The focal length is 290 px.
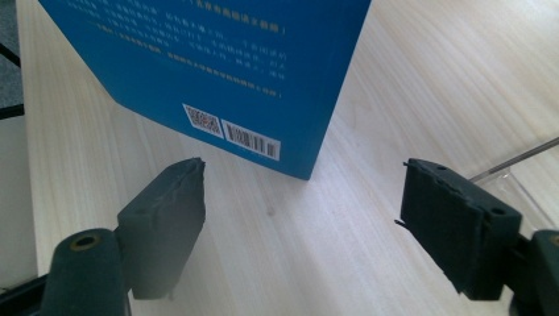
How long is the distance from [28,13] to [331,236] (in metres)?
0.350

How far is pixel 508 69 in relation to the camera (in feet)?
0.847

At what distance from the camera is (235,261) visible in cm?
18.7

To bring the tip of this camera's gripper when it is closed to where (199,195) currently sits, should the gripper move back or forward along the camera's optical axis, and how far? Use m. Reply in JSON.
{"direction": "back", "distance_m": 0.026}

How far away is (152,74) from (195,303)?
14.3 cm

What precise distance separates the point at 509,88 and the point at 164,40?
0.280 metres

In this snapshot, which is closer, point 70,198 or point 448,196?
point 448,196

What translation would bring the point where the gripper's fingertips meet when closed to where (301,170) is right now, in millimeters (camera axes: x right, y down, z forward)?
(6, 2, 84)

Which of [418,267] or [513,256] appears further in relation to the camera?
[418,267]

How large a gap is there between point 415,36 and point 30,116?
1.135ft

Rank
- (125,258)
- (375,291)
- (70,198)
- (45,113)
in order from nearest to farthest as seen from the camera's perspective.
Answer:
(125,258)
(375,291)
(70,198)
(45,113)

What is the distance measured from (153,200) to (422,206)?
0.072 m

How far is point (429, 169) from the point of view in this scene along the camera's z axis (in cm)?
8.0

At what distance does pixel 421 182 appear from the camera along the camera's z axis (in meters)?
0.082

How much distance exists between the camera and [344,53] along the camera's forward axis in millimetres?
102

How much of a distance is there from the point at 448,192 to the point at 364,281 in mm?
133

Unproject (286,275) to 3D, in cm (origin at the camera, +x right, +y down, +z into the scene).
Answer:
(0.5, 7.6, 18.4)

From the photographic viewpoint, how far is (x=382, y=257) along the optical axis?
0.189 meters

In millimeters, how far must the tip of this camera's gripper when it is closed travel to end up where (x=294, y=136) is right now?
53

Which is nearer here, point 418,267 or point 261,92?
point 261,92

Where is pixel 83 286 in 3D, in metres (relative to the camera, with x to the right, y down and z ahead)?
(-0.032, 0.021, 0.046)

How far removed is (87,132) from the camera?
0.226m

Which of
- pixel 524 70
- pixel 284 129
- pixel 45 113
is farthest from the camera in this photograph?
pixel 524 70

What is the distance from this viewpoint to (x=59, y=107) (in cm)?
23.5

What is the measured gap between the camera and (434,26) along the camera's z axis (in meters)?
0.279

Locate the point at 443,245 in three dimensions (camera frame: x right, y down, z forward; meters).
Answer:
(0.043, 0.023, 0.074)

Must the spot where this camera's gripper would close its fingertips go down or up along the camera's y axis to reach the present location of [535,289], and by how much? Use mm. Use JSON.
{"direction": "down", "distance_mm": 19}
